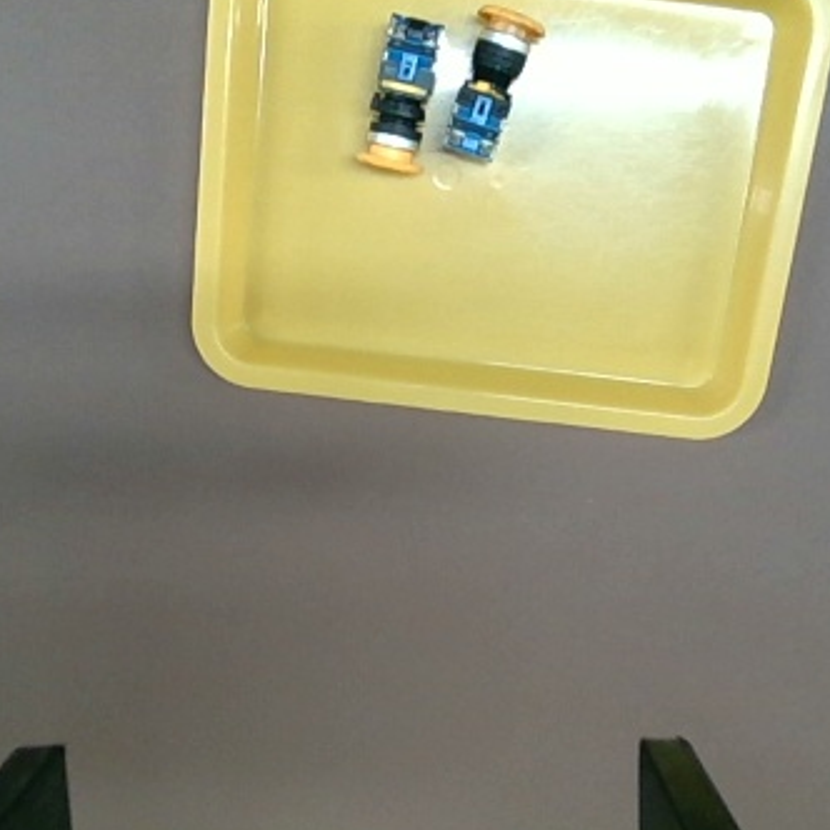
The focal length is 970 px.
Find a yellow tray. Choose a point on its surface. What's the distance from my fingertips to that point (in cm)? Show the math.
Where the fingertips would meet: pixel (354, 758), depth ≈ 16.4 cm
Yellow tray: pixel (588, 278), depth ≈ 56.8 cm
Ahead = object depth - fingertip depth = 56.8 - 16.4 = 40.4 cm
Right of the fingertips ≈ 11.1 cm
Down from the fingertips ≈ -13.5 cm
Distance = sqrt(ahead^2 + right^2 + down^2) = sqrt(40.4^2 + 11.1^2 + (-13.5)^2) = 44.0 cm
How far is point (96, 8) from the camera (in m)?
0.55
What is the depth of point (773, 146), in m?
0.54
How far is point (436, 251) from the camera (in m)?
0.57
